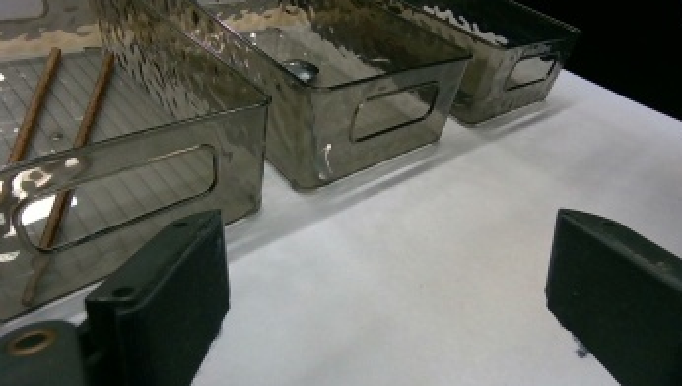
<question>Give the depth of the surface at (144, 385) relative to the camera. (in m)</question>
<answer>0.066 m</answer>
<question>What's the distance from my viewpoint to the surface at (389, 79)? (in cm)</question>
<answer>27.0 cm</answer>
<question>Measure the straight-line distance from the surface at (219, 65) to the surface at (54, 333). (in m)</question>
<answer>0.205 m</answer>
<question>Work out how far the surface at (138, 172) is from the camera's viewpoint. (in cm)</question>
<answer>27.2 cm</answer>
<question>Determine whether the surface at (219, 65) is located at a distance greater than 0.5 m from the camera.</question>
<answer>Nope</answer>
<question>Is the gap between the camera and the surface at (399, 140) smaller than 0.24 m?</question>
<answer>Nope</answer>
